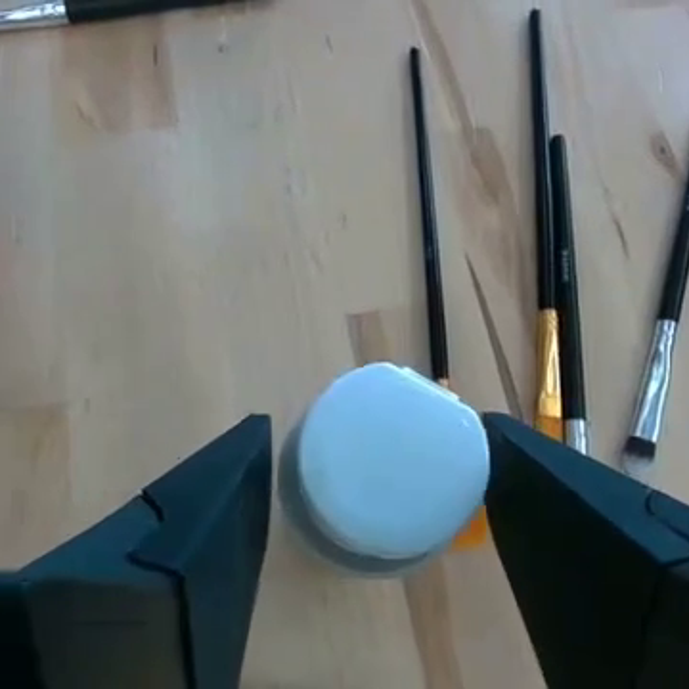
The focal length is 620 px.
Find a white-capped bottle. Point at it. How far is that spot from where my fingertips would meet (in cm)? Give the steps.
Where the fingertips would meet: pixel (389, 446), depth ≈ 10.9 cm
White-capped bottle: pixel (387, 466), depth ≈ 8.5 cm
Ahead = object depth − fingertip depth = 8.5 − 10.9 = -2.4 cm
Right of the fingertips ≈ -0.3 cm
Down from the fingertips ≈ -0.1 cm
Distance = √(ahead² + right² + down²) = √((-2.4)² + (-0.3)² + (-0.1)²) = 2.4 cm
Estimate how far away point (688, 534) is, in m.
0.064
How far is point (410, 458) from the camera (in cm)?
8.5
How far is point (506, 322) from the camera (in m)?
0.199
